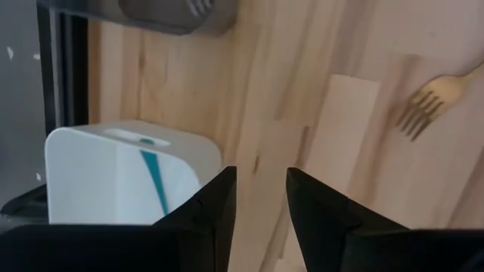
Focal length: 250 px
Does shifting the gripper rightward move it away from the white bin at (129,170)?
Answer:
Yep.
is the claw on the left of the blue-handled utensil at (155,177)?
Answer:
Nope.
